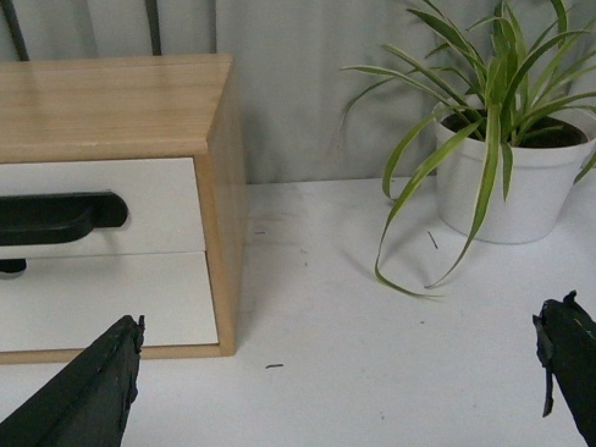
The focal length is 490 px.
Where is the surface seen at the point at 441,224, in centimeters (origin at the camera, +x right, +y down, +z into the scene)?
(18.6, 0.0, 64.0)

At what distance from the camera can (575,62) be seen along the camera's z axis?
589 mm

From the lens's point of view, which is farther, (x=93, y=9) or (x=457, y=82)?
(x=457, y=82)

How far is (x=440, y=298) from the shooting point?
0.517 metres

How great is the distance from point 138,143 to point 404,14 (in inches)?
16.57

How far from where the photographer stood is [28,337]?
428mm

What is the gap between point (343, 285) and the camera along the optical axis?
0.538 metres

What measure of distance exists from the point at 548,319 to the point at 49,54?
634mm

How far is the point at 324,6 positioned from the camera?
58.5 centimetres

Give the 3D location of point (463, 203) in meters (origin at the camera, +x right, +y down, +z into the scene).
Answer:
(0.200, -0.025, 0.595)

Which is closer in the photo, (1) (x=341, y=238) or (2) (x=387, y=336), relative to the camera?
(2) (x=387, y=336)

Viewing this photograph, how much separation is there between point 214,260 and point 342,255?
0.234 m

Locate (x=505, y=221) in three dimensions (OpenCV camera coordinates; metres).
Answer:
(0.241, -0.002, 0.575)

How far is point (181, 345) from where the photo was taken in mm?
441

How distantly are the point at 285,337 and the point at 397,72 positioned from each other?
1.124 ft

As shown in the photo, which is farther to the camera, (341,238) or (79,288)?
(341,238)

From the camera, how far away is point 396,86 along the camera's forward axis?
0.653 metres

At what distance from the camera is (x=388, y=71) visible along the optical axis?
1.936ft

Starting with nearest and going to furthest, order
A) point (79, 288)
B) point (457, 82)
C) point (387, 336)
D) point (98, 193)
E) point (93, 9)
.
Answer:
1. point (98, 193)
2. point (79, 288)
3. point (387, 336)
4. point (93, 9)
5. point (457, 82)

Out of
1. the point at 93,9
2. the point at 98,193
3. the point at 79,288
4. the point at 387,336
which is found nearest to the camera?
the point at 98,193

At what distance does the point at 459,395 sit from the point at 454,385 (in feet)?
0.033

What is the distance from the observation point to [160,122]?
1.171 feet

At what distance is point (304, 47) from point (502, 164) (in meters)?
0.279
